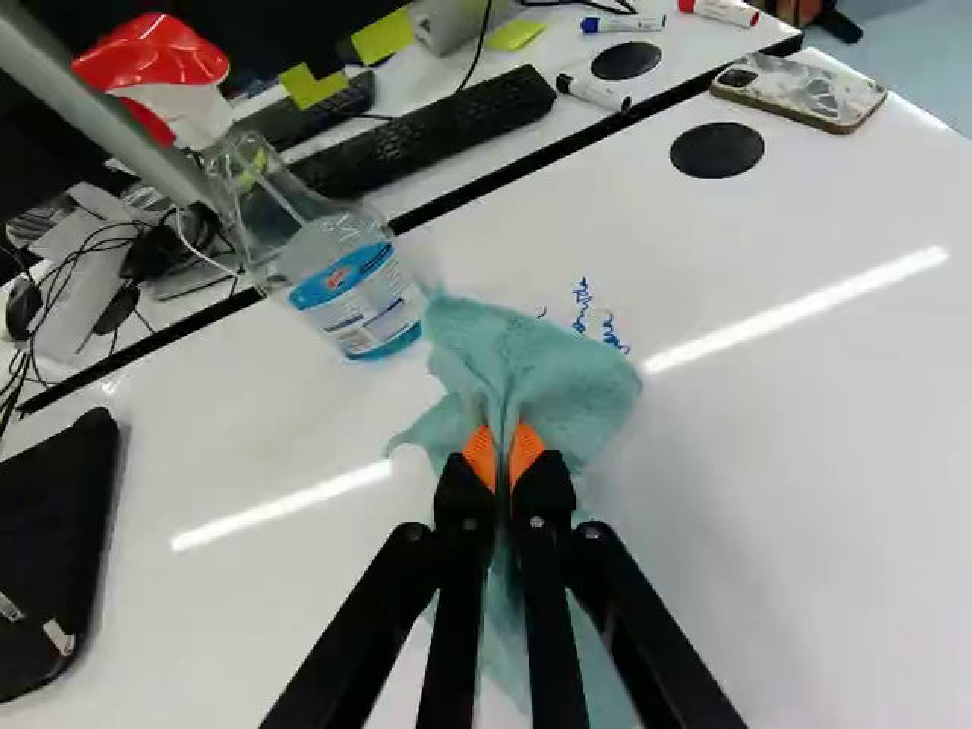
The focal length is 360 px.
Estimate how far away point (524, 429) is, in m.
0.159
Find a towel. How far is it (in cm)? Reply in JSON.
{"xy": [508, 365], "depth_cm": 17.1}
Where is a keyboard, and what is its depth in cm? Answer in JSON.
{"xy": [501, 105], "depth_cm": 46.8}
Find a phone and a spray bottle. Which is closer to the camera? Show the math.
Phone: pixel (836, 102), depth ≈ 35.6 cm
Spray bottle: pixel (319, 254), depth ≈ 27.0 cm
Compare the depths: 27.0 < 35.6
Closer to the camera: spray bottle
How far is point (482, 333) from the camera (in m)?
0.182
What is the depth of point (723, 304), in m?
0.309
